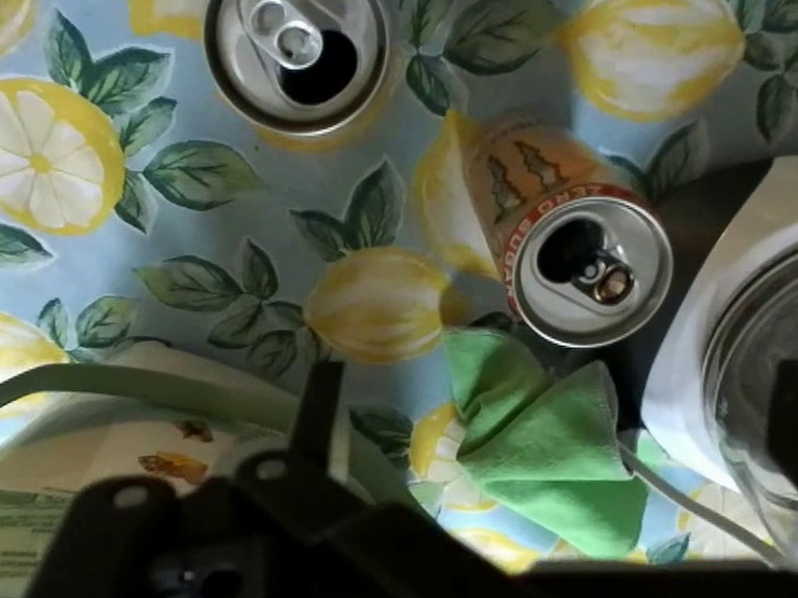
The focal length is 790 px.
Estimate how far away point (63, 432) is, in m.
0.330
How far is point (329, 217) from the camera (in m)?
0.412
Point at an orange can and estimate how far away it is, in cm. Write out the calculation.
Pixel: (574, 231)
Endpoints: (493, 254), (644, 198)
Span in the image = sqrt((644 - 493)^2 + (254 - 198)^2) = 161 px
Physical span: about 5.3 cm
Distance = focal length * physical span / span in the image = 790 * 5.3 / 161 = 26.0 cm
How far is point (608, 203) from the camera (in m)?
0.256
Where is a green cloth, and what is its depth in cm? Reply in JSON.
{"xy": [535, 455], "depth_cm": 42.2}
